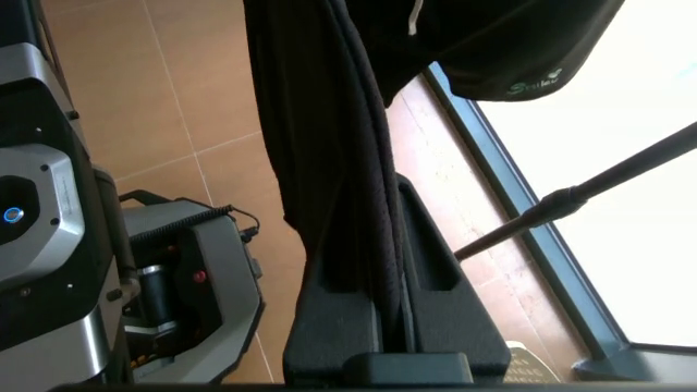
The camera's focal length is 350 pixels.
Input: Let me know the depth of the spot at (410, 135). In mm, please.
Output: Approximately 1290mm.
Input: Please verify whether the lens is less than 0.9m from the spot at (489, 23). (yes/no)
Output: Yes.
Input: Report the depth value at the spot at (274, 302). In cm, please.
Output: Approximately 111.2cm.
